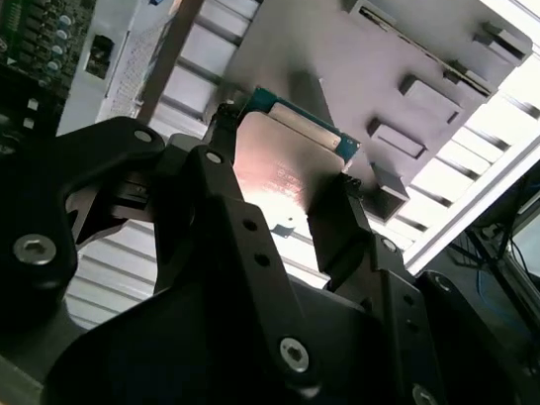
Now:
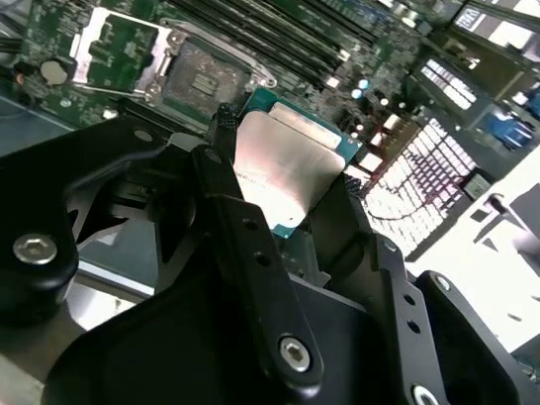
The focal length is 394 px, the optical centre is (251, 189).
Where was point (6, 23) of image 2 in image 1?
out of view
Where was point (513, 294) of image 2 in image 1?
hidden
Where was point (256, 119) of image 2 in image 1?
moved
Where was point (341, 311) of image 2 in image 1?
on the gripper
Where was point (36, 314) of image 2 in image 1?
on the gripper
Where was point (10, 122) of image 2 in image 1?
out of view
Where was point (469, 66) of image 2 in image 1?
out of view
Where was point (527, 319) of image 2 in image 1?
hidden
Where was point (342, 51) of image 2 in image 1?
out of view
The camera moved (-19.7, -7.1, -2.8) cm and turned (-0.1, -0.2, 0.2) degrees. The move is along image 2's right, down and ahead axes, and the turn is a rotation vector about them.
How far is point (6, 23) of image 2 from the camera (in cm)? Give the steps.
Match in image 1: out of view, so can't triangulate
Estimated depth ≈ 31.6 cm
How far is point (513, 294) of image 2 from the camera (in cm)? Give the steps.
Match in image 1: hidden, so can't triangulate
Estimated depth ≈ 48.8 cm
